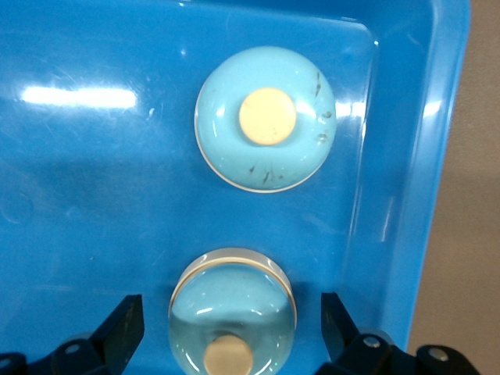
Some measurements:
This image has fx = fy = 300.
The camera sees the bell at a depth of 10.4 centimetres.
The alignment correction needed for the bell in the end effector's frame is 1.5 centimetres right and 8.7 centimetres up.
